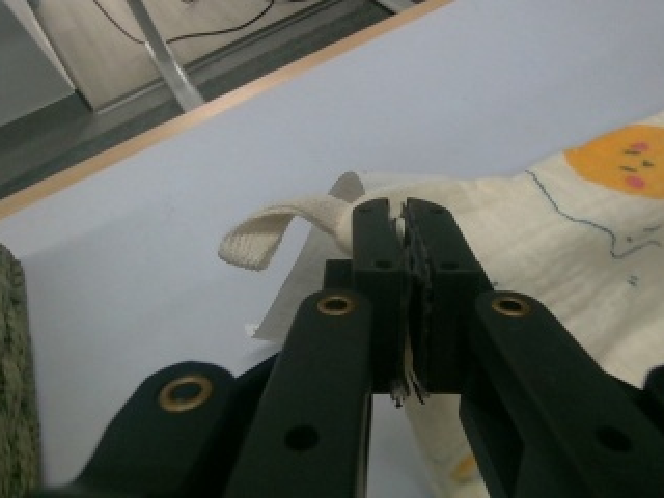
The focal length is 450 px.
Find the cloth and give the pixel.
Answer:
(631, 239)

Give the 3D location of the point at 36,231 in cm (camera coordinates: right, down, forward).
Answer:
(-14.5, -0.9, 23.2)

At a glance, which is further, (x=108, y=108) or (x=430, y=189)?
(x=108, y=108)

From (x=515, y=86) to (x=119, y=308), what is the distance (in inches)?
8.78

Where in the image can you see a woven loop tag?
(260, 233)

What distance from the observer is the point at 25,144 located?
4.418ft

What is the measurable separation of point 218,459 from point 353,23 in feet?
5.268

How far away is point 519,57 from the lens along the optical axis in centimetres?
24.8

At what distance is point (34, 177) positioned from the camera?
1.262 metres

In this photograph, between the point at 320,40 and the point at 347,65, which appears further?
the point at 320,40

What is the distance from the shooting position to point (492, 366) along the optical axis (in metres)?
0.066

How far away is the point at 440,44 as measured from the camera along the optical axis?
266mm

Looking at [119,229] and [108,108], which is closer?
[119,229]

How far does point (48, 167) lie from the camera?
1.277 metres

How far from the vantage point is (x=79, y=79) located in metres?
1.508

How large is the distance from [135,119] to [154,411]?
4.762 feet

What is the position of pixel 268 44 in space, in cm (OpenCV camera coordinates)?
(-20.0, -65.9, 146.8)

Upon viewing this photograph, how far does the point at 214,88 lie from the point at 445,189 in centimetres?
139.3

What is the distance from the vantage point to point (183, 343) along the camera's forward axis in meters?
0.183
